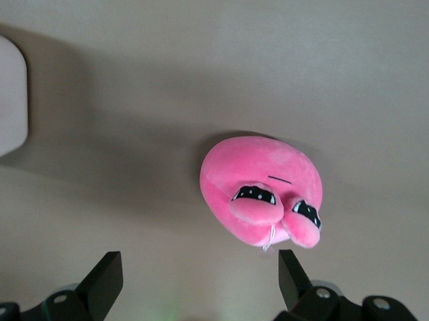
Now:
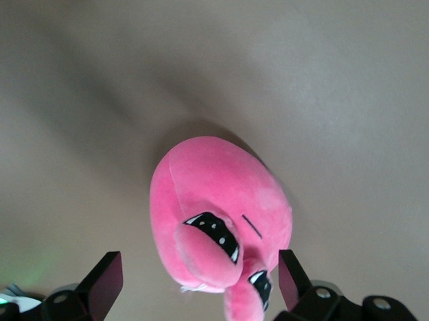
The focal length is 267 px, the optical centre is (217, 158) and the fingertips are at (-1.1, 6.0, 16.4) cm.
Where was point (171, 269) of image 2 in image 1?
[247, 239]
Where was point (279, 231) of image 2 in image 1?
[302, 173]
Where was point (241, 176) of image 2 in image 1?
[252, 153]
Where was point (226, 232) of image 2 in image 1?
[260, 191]
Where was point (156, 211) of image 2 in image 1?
[215, 208]
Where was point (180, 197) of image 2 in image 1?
[223, 189]
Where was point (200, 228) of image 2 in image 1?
[242, 197]
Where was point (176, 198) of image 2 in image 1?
[221, 192]
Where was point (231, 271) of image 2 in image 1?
[274, 209]
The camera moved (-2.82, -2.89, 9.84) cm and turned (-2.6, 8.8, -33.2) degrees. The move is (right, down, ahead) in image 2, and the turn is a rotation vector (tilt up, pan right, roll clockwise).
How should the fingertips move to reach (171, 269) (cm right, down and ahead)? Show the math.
In image 1: (247, 239)
Lens distortion: small
Corrected for the turn = (247, 239) rotated by (2.6, -8.8, 33.2) degrees = (162, 219)
Disparity in y = 219 - 269 = -50 px
Pixels from centre = 219 - 158 = 61 px
Depth = (focal length * move down - pixels from centre * move ahead) / disparity = (267 * (-2.89) - 61 * 9.84) / (-50) = (-771.63 - 600.24) / (-50) = -1371.87 / (-50) = 27.4 cm
Right of the camera = (x - centre x) * depth / focal length = (171 - 217) * 27.4 / 267 = -4.7 cm
Down from the camera = (y - centre y) * depth / focal length = (269 - 158) * 27.4 / 267 = 11.4 cm
From the fingertips = (right, down, depth) - fingertips = (-4.7, 11.4, 27.4) - (-1.1, 6.0, 16.4) = (-3.6, 5.4, 11.0) cm
Between the fingers? no
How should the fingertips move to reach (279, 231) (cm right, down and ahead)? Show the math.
In image 1: (302, 173)
Lens distortion: small
Corrected for the turn = (302, 173) rotated by (2.6, -8.8, 33.2) degrees = (243, 192)
Disparity in y = 192 - 231 = -39 px
Pixels from centre = 192 - 158 = 34 px
Depth = (focal length * move down - pixels from centre * move ahead) / disparity = (267 * (-2.89) - 34 * 9.84) / (-39) = (-771.63 - 334.56) / (-39) = -1106.19 / (-39) = 28.4 cm
Right of the camera = (x - centre x) * depth / focal length = (279 - 217) * 28.4 / 267 = 6.6 cm
Down from the camera = (y - centre y) * depth / focal length = (231 - 158) * 28.4 / 267 = 7.8 cm
From the fingertips = (right, down, depth) - fingertips = (6.6, 7.8, 28.4) - (-1.1, 6.0, 16.4) = (7.7, 1.8, 12.0) cm
Between the fingers? no
